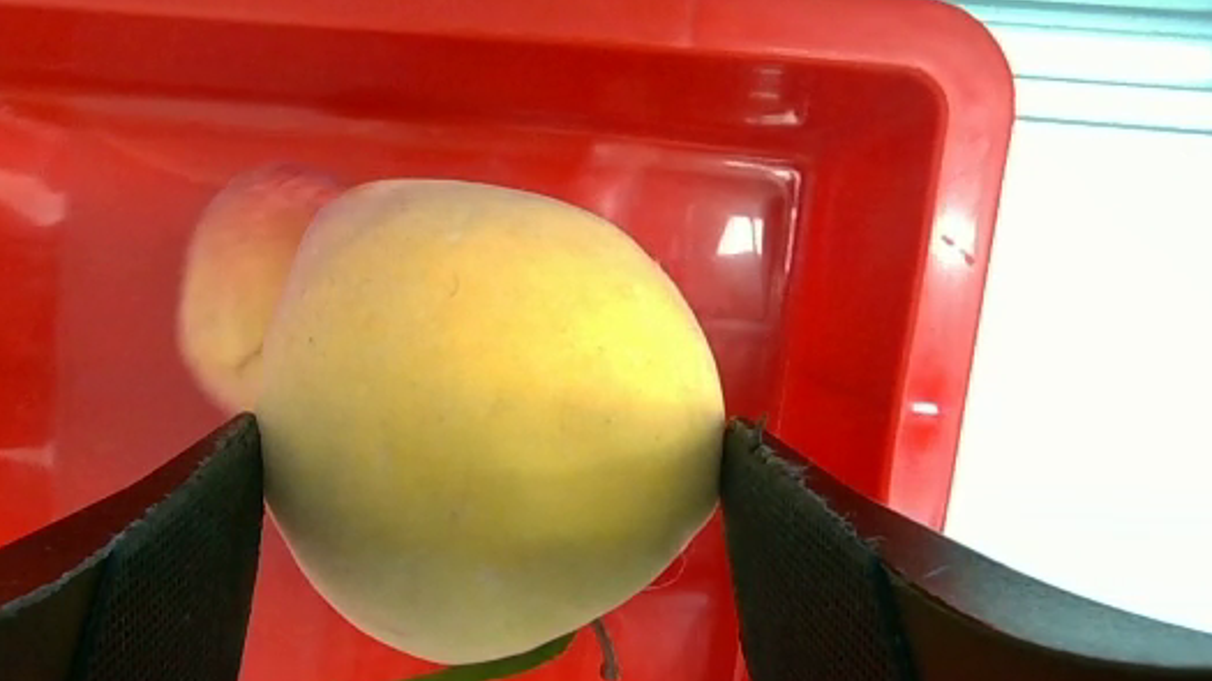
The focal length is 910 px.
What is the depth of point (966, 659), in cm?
7.2
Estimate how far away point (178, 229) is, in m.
0.254
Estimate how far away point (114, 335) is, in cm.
26.0
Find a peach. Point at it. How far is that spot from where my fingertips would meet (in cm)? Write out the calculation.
Where the fingertips would meet: at (487, 500), depth ~ 14.9 cm
Peach: at (485, 382), depth ~ 11.8 cm
Forward = object depth - fingertip depth = 11.8 - 14.9 = -3.1 cm
Right of the fingertips ~ 0.0 cm
Down from the fingertips ~ -1.9 cm
Distance = sqrt(forward**2 + right**2 + down**2) = sqrt((-3.1)**2 + 0.0**2 + (-1.9)**2) = 3.6 cm
